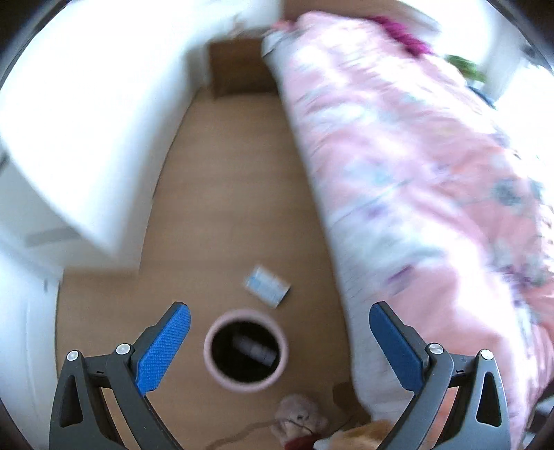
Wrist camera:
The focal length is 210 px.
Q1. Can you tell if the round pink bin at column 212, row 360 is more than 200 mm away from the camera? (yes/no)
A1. yes

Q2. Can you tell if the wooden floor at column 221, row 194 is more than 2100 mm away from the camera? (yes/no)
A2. no

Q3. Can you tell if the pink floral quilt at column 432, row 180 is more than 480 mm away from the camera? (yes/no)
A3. no

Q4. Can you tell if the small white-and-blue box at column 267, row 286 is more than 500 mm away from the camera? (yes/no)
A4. yes

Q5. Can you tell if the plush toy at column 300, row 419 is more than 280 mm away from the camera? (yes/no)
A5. yes

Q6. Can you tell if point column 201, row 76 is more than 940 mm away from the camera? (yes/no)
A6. yes

